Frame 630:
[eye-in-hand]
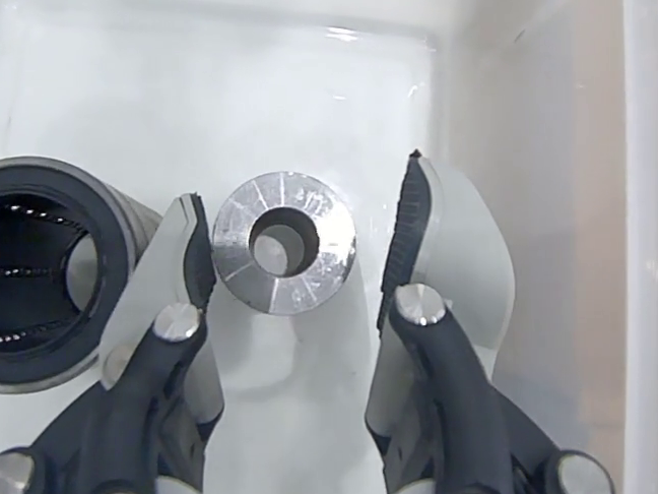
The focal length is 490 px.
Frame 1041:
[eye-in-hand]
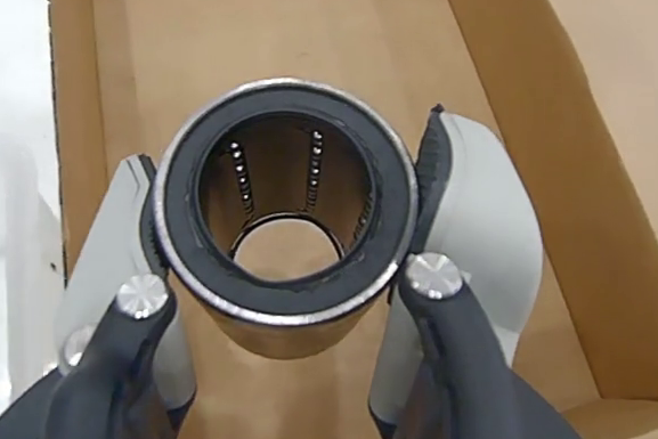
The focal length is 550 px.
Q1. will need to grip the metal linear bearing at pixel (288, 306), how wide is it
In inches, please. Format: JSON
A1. {"result_in": 2.0}

